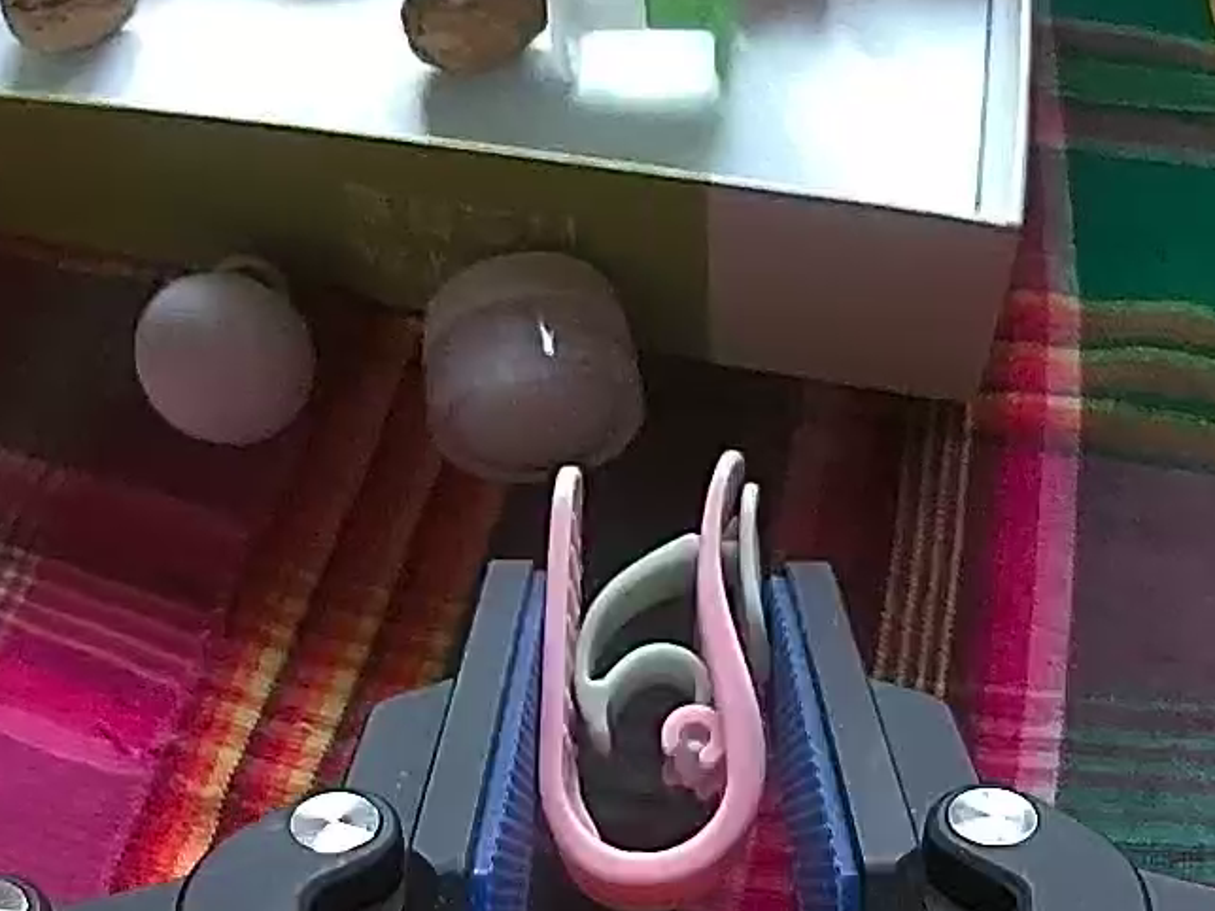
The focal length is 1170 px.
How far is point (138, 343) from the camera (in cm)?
15.0
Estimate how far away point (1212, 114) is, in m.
0.196
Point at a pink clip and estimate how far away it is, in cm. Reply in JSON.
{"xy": [654, 719], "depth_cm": 11.4}
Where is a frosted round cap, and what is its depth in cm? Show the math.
Location: (531, 361)
Edges: (425, 392), (632, 340)
Span in pixels = √((632 − 425)² + (392 − 340)²) = 213 px
Actual span ≈ 2.6 cm
Distance = focal length × actual span ÷ span in pixels = 1170 × 2.6 ÷ 213 = 14.3 cm
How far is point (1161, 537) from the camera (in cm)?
14.2
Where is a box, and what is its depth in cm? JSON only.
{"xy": [843, 284], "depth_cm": 14.5}
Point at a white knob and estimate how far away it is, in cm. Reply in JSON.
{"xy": [223, 356], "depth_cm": 14.7}
